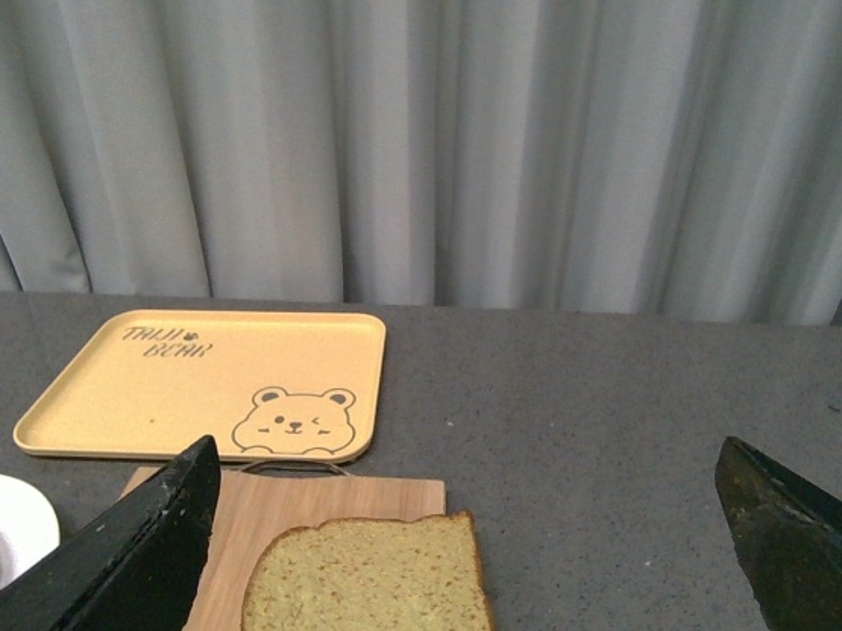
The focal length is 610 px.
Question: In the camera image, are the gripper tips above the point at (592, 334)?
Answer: no

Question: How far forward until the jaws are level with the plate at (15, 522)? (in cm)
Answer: 20.8

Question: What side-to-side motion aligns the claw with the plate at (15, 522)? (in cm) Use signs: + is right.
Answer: -27.6

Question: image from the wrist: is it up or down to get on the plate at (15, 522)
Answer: down

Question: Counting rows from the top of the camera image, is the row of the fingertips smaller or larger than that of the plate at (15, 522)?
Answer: smaller

